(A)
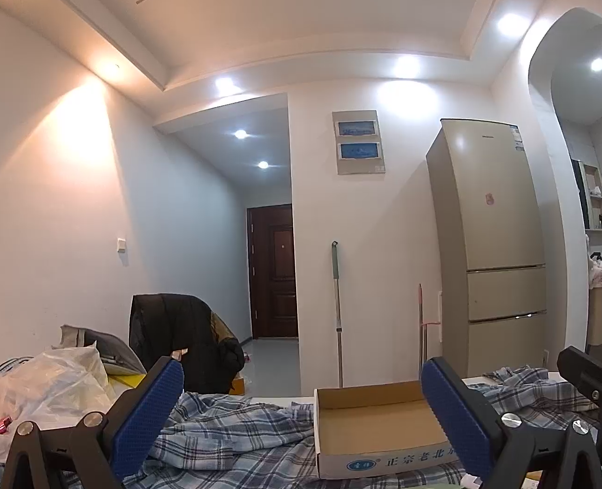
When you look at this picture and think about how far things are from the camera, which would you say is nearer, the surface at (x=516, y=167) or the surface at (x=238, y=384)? the surface at (x=516, y=167)
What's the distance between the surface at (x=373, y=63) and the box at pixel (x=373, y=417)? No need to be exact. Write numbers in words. two hundred fifteen centimetres
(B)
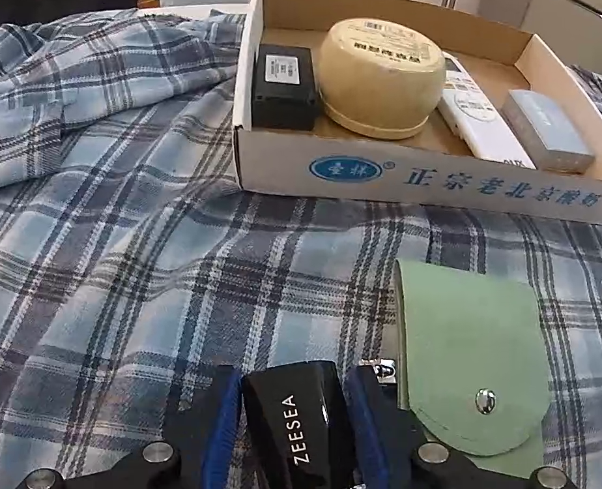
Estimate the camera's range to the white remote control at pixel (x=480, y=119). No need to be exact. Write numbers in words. twenty-two centimetres
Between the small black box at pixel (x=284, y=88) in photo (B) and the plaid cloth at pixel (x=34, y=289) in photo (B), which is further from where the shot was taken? the small black box
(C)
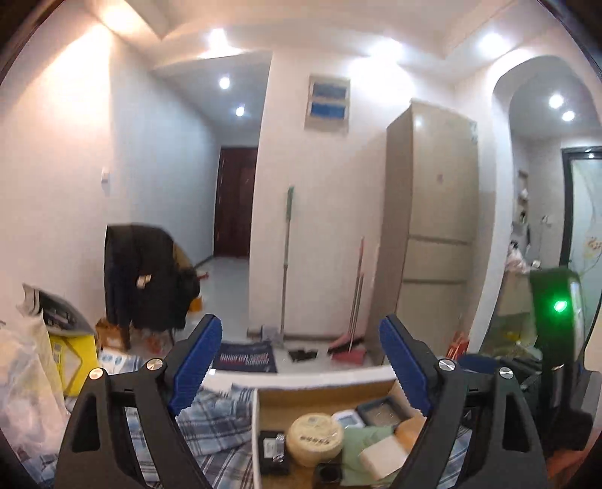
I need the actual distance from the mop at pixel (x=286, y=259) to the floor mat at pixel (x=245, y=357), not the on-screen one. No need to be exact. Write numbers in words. seventy-five centimetres
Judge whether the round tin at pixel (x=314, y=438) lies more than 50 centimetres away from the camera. no
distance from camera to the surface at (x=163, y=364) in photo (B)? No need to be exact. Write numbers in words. thirteen centimetres
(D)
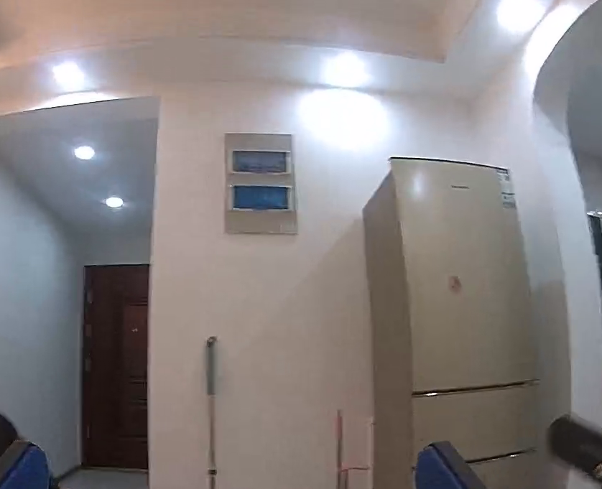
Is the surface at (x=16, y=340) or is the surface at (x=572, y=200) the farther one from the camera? the surface at (x=16, y=340)
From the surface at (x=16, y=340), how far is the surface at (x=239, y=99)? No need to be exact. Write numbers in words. two hundred thirty centimetres
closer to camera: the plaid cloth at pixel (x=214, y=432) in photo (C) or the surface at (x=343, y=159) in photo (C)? the plaid cloth at pixel (x=214, y=432) in photo (C)
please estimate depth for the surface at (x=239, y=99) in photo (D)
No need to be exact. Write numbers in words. two hundred eleven centimetres
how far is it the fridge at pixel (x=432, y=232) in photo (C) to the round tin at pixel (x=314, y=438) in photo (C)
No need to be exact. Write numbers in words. one hundred twenty-two centimetres
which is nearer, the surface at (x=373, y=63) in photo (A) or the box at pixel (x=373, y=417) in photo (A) the box at pixel (x=373, y=417) in photo (A)
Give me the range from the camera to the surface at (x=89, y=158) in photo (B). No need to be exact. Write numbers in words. nineteen centimetres
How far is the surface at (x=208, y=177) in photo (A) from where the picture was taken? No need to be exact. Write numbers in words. three hundred forty centimetres
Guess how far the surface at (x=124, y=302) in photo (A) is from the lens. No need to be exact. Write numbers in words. one hundred seventy-eight centimetres
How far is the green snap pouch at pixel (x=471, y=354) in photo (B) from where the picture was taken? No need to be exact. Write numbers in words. fourteen centimetres
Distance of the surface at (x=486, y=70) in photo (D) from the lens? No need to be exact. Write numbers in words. two hundred four centimetres
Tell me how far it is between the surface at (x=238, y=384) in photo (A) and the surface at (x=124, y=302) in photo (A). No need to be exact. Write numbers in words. one hundred twelve centimetres
